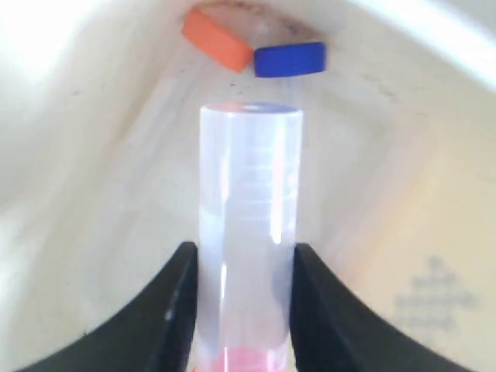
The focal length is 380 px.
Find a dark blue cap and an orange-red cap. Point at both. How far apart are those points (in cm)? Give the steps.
Dark blue cap: pixel (291, 60), depth ≈ 17.2 cm
Orange-red cap: pixel (217, 39), depth ≈ 16.7 cm
Gap across the image ≈ 3.4 cm
Depth gap = 17.2 - 16.7 = 0.5 cm
Distance = √(gap across the image² + depth gap²) = √(3.4² + 0.5²) = 3.4 cm
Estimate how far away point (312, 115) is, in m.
0.207
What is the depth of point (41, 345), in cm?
22.4
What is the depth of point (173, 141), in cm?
21.3
